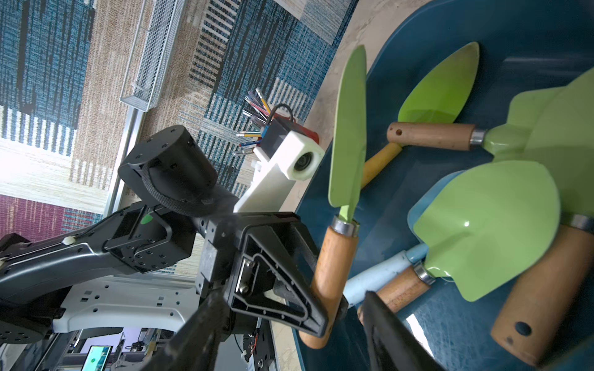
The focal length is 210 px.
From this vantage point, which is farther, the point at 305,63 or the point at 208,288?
the point at 305,63

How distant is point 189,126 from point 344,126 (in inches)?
22.21

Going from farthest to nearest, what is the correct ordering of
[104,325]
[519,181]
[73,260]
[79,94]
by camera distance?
1. [79,94]
2. [104,325]
3. [73,260]
4. [519,181]

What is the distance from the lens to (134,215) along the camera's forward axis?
252 mm

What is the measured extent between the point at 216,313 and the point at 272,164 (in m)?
0.114

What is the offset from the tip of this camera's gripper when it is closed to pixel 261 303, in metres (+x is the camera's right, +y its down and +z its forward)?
(-0.026, 0.037, 0.069)

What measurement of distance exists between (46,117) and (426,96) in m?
0.765

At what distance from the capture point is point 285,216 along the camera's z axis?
0.224m

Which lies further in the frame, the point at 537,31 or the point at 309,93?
the point at 309,93

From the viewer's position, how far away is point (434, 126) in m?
0.209

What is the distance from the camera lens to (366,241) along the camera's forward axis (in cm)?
28.1

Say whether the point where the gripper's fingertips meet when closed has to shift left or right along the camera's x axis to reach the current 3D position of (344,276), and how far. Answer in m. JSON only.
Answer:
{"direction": "right", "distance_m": 0.035}

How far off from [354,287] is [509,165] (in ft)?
0.589

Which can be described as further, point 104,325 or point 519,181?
point 104,325

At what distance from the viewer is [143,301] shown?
0.362m

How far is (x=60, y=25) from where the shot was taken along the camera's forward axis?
43.0cm

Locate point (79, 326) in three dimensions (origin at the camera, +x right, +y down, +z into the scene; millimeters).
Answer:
(-328, 204, 318)

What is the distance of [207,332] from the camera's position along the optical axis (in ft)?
0.250

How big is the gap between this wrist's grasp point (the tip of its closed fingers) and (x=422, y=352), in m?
0.051

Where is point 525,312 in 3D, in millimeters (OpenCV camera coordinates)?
(141, 73, 127)

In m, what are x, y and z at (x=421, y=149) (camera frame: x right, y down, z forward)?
(0.152, -0.039, 0.248)

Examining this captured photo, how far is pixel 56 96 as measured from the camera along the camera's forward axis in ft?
1.541

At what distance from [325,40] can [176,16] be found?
0.373m

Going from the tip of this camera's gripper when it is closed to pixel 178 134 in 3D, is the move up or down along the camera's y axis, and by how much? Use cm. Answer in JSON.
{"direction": "up", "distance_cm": 9.4}

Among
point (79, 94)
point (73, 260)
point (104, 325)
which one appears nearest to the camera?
point (73, 260)

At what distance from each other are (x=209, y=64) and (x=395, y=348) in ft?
2.053

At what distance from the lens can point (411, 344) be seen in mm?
64
